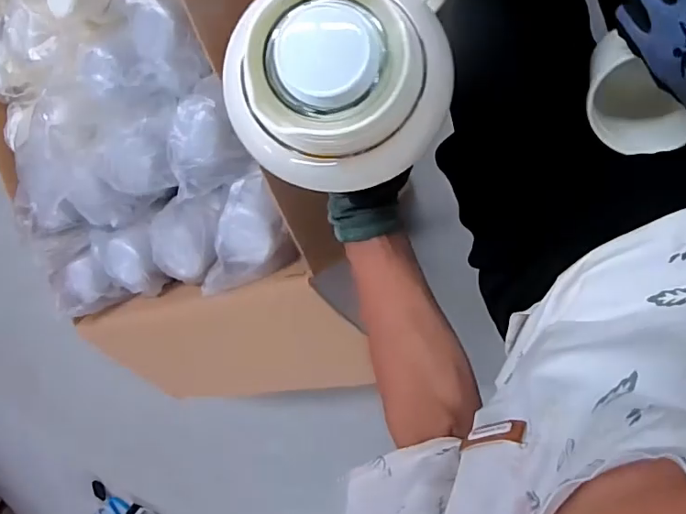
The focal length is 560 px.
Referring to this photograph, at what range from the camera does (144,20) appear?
0.602m

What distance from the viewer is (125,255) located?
79.1 centimetres

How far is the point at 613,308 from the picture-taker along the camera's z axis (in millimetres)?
322

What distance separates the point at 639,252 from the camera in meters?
0.311

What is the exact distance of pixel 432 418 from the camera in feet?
1.372

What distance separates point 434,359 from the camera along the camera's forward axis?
1.412 ft

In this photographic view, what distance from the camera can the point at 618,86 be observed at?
380 mm

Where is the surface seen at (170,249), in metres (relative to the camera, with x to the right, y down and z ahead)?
(-0.223, -0.007, 0.706)

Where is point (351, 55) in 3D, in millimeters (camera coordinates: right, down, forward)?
(2, -77, 206)

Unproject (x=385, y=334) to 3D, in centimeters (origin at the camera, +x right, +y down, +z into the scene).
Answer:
(3.3, 6.2, 44.4)

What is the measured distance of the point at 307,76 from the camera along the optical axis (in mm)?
209

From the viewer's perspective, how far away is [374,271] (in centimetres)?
45.7

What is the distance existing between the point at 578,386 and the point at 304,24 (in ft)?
0.721
